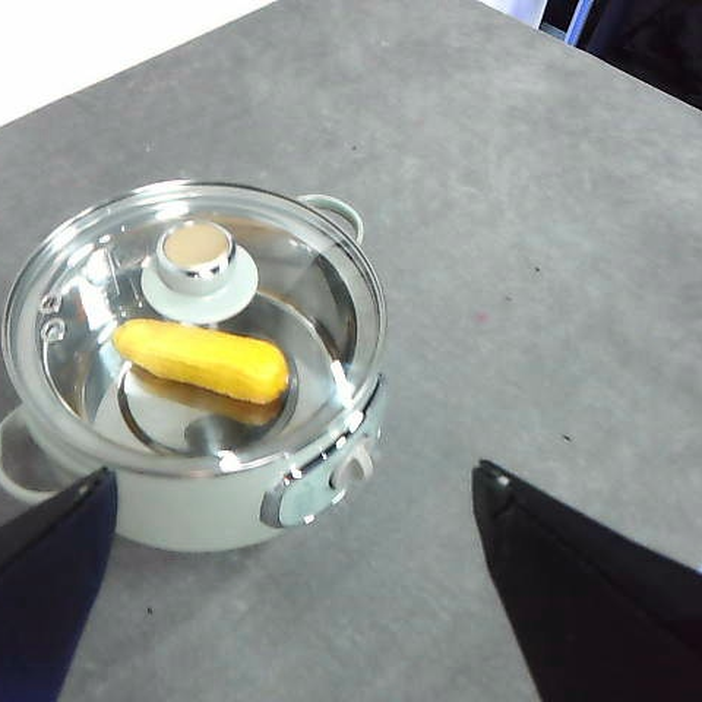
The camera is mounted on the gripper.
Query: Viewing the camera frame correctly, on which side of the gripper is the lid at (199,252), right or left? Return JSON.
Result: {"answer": "left"}
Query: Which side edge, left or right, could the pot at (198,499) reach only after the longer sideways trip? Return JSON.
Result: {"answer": "right"}
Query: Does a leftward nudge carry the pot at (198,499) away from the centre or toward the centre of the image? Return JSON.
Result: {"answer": "away from the centre"}
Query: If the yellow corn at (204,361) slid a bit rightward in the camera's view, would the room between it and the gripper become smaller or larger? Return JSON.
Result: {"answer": "smaller"}
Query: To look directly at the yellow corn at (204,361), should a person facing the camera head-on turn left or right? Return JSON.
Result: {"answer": "right"}
